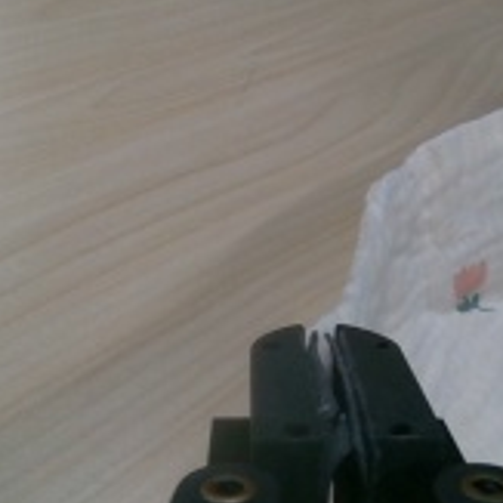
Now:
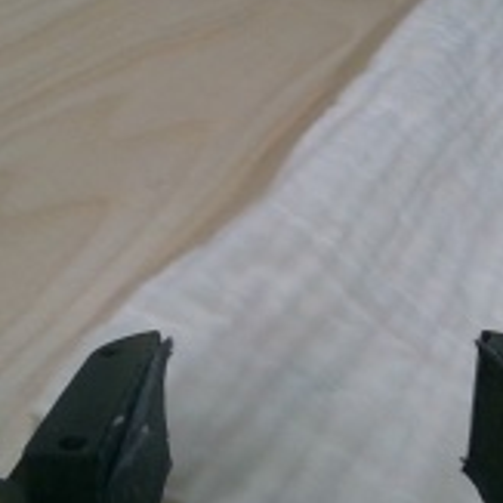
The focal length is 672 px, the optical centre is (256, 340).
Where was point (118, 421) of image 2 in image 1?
on the gripper
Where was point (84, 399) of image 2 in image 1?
on the gripper
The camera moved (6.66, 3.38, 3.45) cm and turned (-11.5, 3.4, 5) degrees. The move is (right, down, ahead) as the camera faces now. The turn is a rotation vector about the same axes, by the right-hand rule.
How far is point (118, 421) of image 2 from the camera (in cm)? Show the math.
Same point in image 1: it moves with the camera, so can't triangulate
Estimated depth: about 7.7 cm
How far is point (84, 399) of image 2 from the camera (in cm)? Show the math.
Same point in image 1: it moves with the camera, so can't triangulate
Estimated depth: about 8.1 cm
